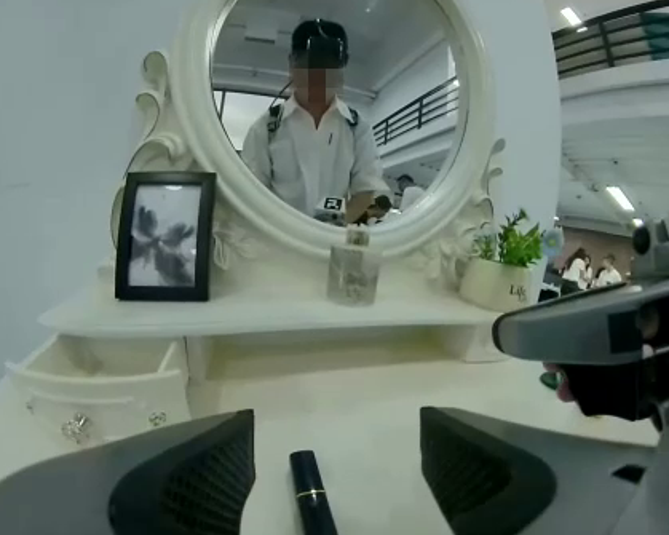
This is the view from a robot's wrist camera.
Q: Tell me: the spot at column 184, row 283 or the spot at column 508, row 332, which is nearer the camera?
A: the spot at column 508, row 332
Q: How much distance separates the camera from the spot at column 527, row 138? Round it. Spell it out.
A: forty-eight centimetres
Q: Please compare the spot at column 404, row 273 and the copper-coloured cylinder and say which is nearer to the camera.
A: not visible
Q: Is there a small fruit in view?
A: no
